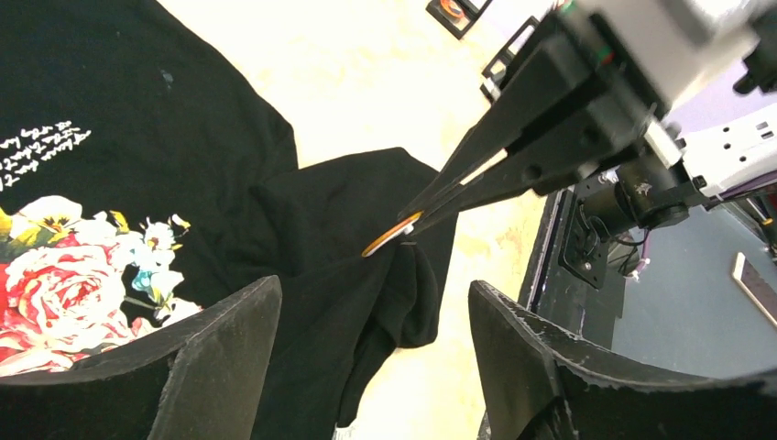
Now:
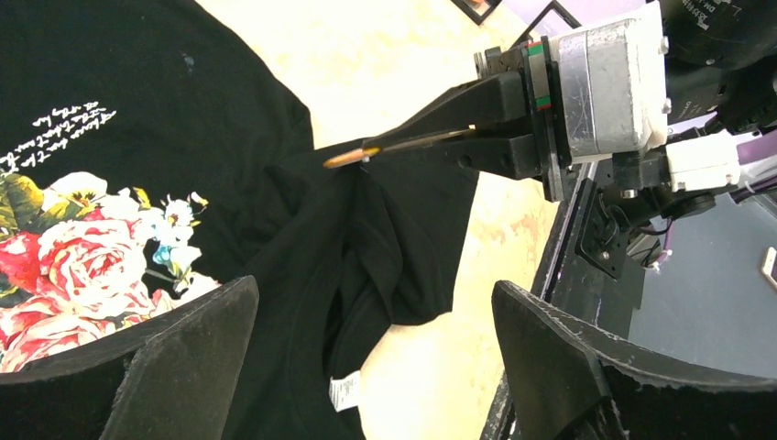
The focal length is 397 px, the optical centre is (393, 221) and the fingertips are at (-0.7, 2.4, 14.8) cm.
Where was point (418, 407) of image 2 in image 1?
[413, 428]
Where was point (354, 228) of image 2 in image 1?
[345, 249]
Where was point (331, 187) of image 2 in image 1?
[319, 207]
